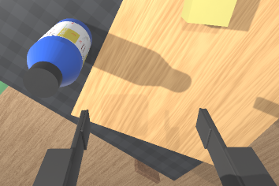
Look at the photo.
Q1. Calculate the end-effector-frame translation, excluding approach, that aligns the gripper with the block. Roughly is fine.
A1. right 80 millimetres, up 52 millimetres

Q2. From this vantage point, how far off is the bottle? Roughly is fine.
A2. 183 millimetres

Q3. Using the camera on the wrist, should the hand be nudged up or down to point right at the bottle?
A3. up

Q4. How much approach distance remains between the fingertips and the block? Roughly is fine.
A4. 124 millimetres

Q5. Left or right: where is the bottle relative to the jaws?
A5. left

